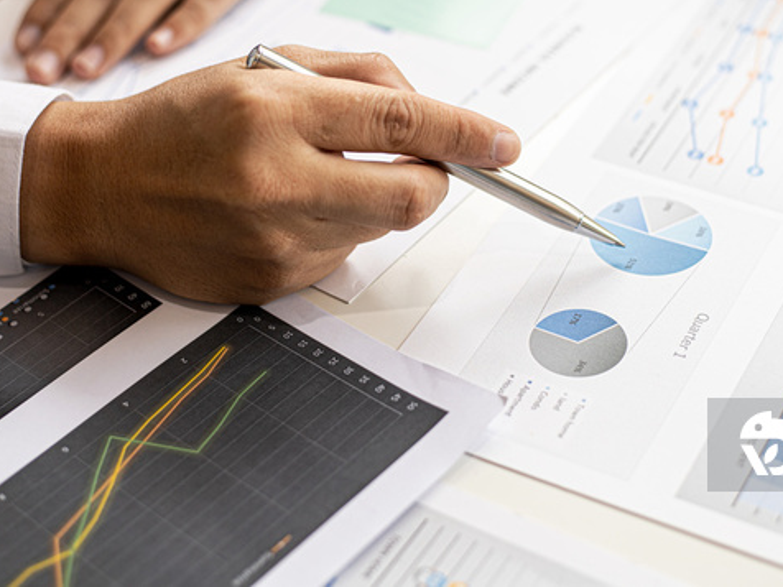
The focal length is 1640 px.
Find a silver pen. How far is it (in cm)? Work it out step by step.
Pixel: (486, 176)
Edges: (252, 51), (624, 245)
Span in the image = sqrt((624 - 252)^2 + (245 - 51)^2) = 420 px
Actual span ≈ 13.1 cm
Depth = focal length * actual span / span in the image = 1640 * 13.1 / 420 = 51.2 cm
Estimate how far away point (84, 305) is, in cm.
51.5
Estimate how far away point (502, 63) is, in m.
0.596
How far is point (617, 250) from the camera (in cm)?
51.8
